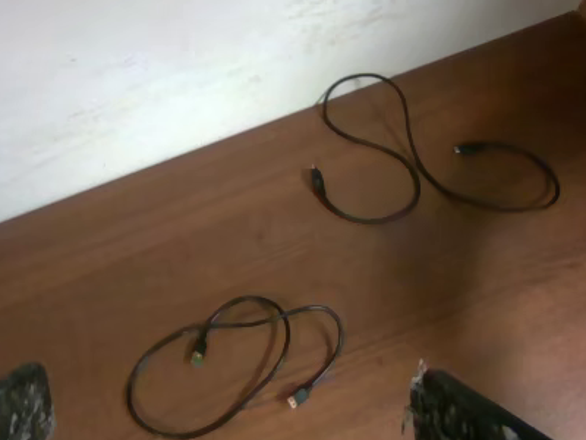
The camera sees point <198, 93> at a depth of 69.5 centimetres.
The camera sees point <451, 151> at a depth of 77.1 centimetres.
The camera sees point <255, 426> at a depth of 54.9 centimetres.
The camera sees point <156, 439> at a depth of 53.9 centimetres.
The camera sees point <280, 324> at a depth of 61.6 centimetres.
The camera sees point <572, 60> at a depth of 88.2 centimetres.
